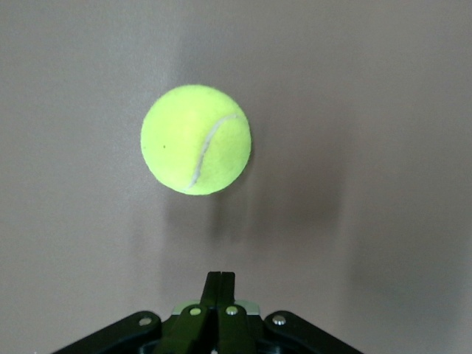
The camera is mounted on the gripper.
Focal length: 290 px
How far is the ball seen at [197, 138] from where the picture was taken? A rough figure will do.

16 cm

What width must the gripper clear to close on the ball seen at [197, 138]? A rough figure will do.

7 cm

